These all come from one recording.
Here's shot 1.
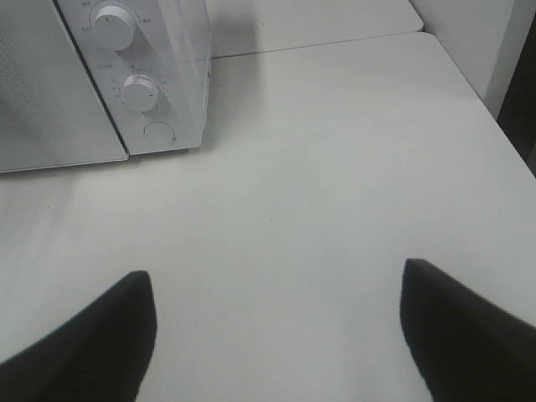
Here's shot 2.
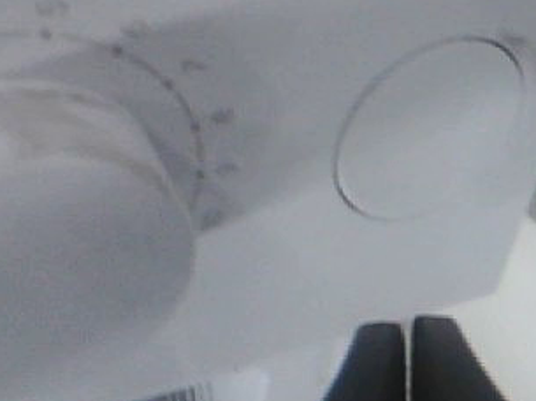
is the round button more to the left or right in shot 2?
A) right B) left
A
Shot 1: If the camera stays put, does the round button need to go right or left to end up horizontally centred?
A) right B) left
A
